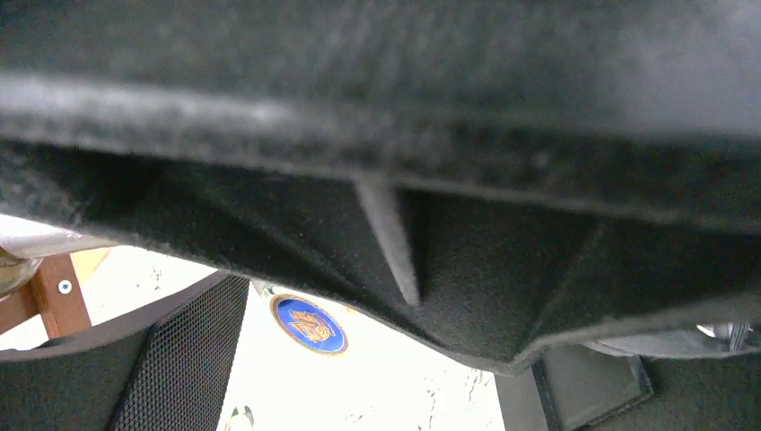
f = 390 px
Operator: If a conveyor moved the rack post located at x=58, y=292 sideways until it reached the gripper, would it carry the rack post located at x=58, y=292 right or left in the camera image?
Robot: Right
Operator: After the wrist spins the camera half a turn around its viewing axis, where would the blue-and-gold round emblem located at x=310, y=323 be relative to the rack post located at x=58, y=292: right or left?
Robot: Left
